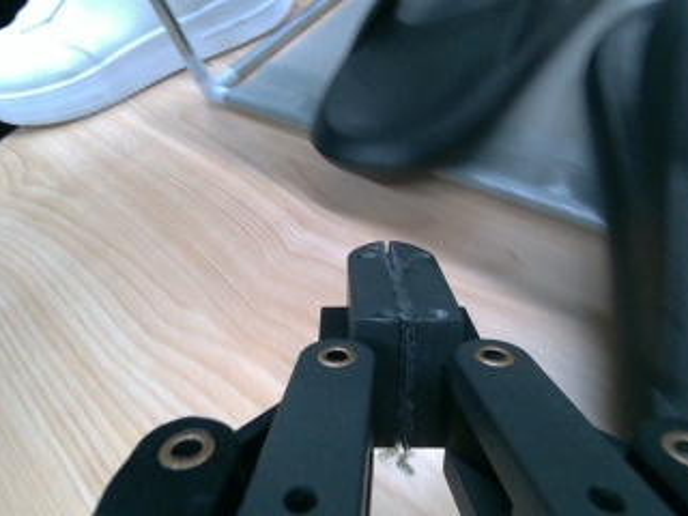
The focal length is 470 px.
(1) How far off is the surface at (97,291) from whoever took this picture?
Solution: 24.3 cm
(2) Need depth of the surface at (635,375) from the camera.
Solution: 14.5 cm
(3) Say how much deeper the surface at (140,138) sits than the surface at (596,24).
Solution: 12.1 cm
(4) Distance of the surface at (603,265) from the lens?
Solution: 17.1 cm
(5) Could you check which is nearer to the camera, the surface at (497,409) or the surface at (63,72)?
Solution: The surface at (497,409)
